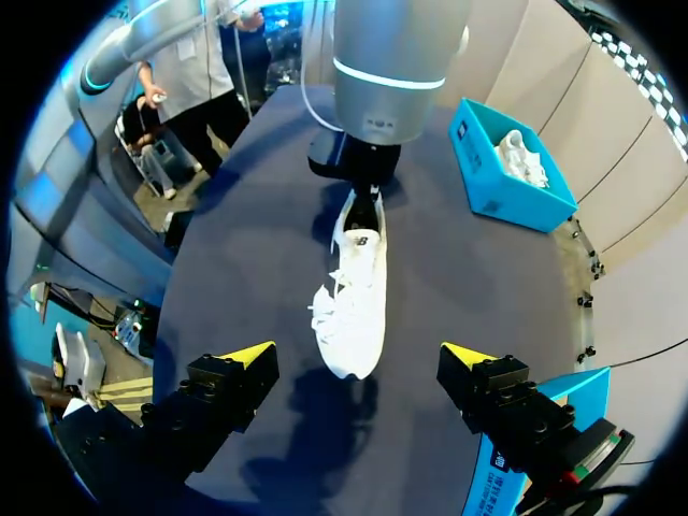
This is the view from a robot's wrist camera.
estimated depth of the spot at pixel [195, 177] ... 140.6 centimetres
depth to the spot at pixel [267, 215] ... 42.4 centimetres
estimated depth of the spot at pixel [447, 104] ... 141.7 centimetres
